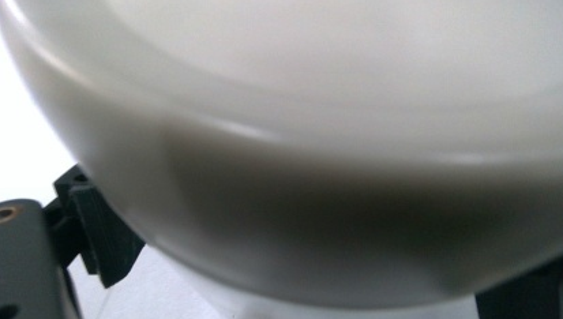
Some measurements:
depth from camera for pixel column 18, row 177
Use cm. 19.5 centimeters.
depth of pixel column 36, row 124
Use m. 0.221 meters.
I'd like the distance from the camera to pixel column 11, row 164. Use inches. 7.9 inches.
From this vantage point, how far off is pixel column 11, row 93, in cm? 23.6 centimeters.
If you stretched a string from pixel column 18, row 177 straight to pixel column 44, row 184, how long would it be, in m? 0.019 meters.
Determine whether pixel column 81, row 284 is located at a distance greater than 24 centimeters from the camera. No.
